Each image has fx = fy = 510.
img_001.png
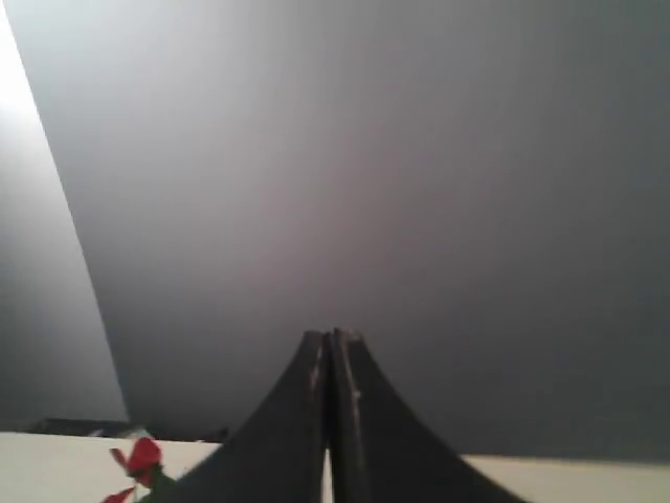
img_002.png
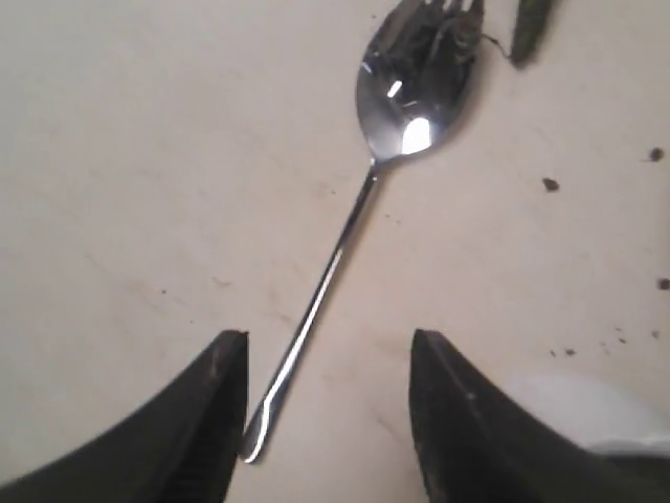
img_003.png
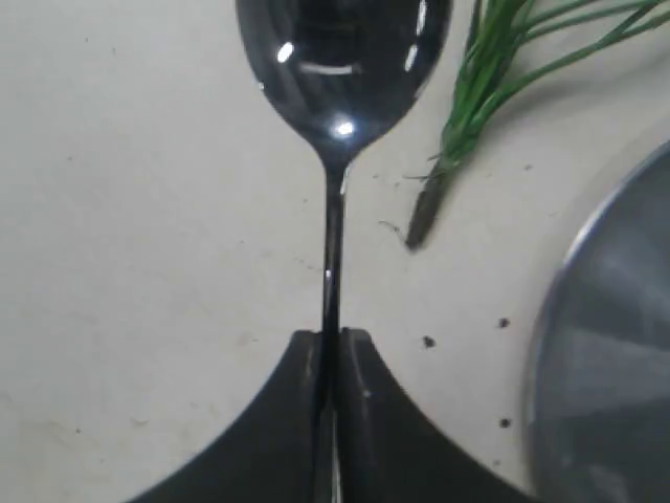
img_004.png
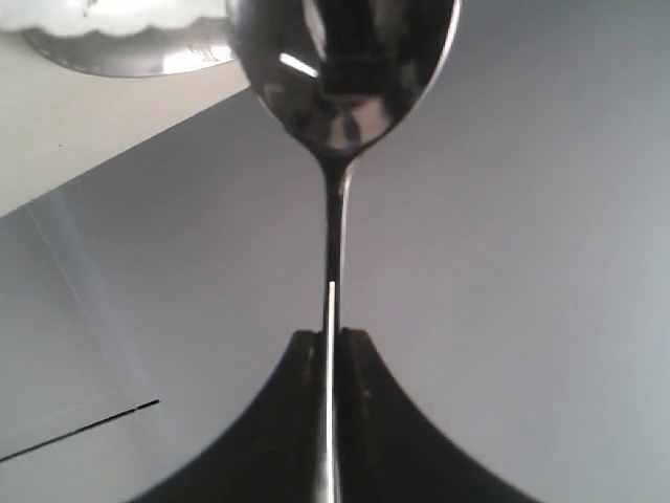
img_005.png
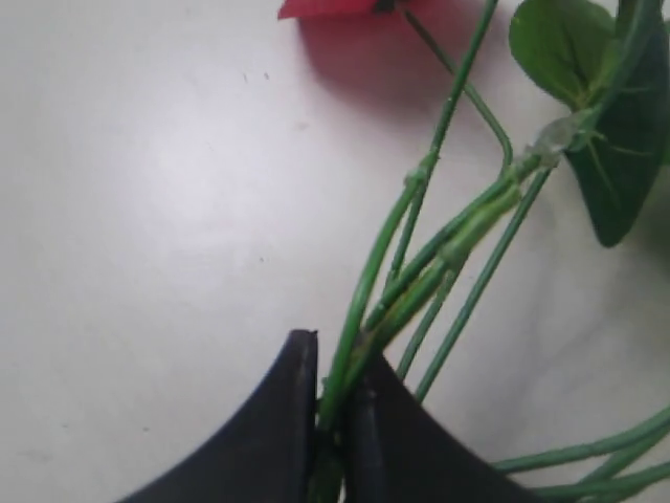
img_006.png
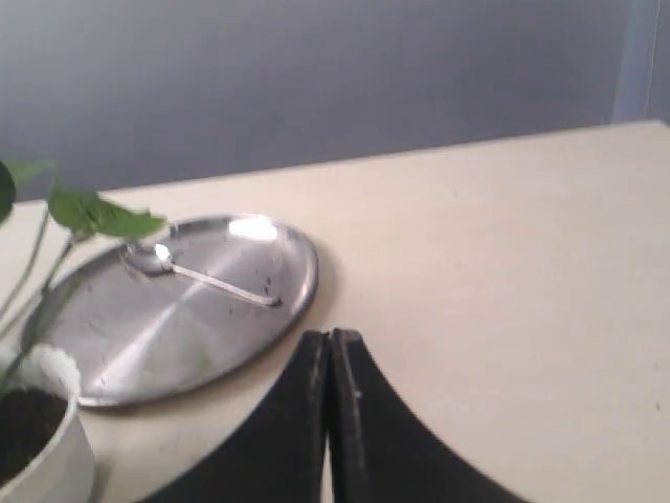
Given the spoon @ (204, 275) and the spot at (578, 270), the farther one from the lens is the spoon @ (204, 275).
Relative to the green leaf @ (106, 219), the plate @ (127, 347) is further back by 68mm.
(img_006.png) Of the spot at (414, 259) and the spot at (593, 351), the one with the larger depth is the spot at (414, 259).
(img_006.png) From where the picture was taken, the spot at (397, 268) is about 469mm away.
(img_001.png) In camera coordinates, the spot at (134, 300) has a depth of 1056mm.
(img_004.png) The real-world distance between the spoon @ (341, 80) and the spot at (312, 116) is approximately 9mm.
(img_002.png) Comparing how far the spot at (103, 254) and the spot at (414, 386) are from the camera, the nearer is the spot at (414, 386).
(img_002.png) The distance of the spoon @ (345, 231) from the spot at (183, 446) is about 135mm.
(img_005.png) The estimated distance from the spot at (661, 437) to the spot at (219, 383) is 153mm.
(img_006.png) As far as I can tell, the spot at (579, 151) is 618mm from the camera.
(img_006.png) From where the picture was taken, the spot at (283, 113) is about 922mm away.
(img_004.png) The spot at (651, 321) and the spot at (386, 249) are 392mm apart.
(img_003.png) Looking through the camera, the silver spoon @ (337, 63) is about 100mm away.
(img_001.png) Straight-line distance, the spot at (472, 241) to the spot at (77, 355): 909mm.
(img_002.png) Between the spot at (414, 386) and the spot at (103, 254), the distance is 155mm.
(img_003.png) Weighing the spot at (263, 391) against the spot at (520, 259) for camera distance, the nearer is the spot at (263, 391).
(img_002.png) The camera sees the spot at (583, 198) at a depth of 185mm.
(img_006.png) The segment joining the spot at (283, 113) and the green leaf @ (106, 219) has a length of 601mm.
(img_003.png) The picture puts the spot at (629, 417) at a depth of 240mm.
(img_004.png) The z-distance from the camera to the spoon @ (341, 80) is 105mm.
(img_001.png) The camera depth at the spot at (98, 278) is 1053mm.
